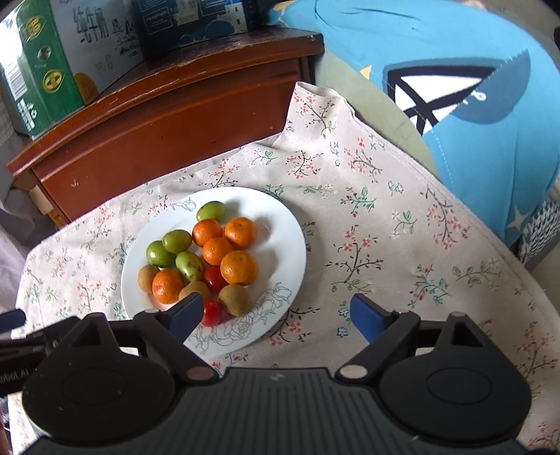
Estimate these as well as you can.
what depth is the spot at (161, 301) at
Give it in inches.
9.0
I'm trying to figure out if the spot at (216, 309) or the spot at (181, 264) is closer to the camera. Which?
spot at (216, 309)
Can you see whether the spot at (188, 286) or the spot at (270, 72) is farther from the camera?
spot at (270, 72)
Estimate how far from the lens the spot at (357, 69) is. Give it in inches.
8.7
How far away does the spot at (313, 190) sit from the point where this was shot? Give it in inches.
12.1
